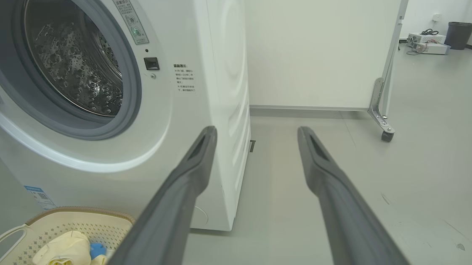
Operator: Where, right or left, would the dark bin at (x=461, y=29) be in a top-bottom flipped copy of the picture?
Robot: right
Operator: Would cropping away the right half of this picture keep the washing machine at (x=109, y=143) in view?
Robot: yes
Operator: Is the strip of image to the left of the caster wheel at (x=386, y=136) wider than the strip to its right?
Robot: yes
